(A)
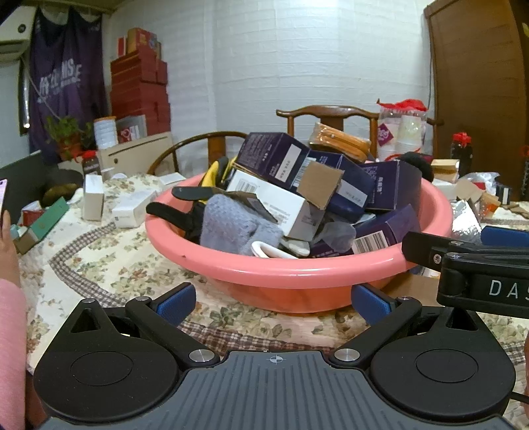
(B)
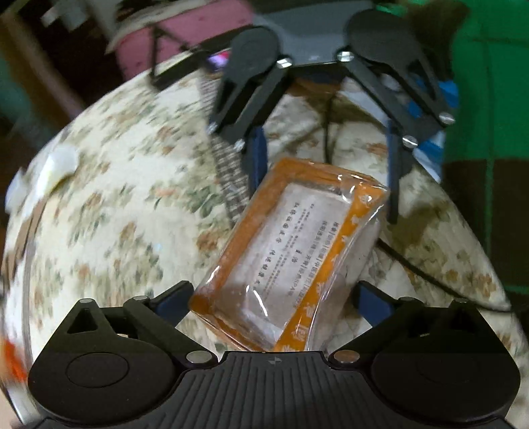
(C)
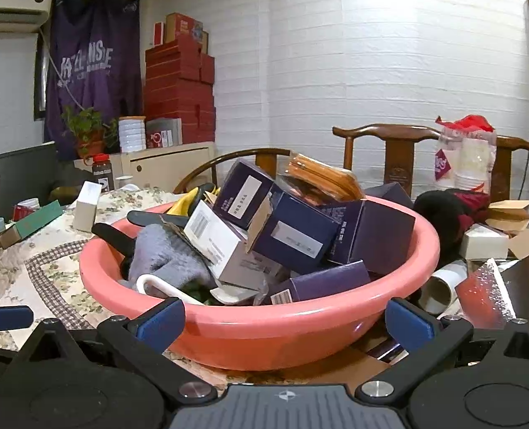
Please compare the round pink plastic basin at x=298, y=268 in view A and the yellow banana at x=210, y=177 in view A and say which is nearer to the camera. The round pink plastic basin
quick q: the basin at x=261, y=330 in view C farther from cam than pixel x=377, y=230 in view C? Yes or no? No
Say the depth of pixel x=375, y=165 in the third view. About 53.9in
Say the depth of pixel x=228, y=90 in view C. About 64.9in
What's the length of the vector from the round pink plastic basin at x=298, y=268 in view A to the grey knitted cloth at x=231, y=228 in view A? About 3.3in
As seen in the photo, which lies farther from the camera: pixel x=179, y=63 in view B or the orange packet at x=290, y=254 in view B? Pixel x=179, y=63 in view B
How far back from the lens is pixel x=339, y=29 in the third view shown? About 50.0in
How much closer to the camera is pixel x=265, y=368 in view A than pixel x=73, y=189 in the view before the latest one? 8.1in
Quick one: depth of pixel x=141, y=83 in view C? About 69.8in
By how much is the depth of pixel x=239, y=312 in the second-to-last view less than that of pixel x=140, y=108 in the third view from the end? 40.0in
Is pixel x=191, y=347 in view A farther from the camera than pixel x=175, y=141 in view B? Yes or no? No
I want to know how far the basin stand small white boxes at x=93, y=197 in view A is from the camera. About 15.7in
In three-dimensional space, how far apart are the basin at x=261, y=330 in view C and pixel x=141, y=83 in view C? About 79.4in
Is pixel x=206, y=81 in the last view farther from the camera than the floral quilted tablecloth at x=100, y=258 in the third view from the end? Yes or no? Yes
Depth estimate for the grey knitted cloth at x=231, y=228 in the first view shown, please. About 7.9in
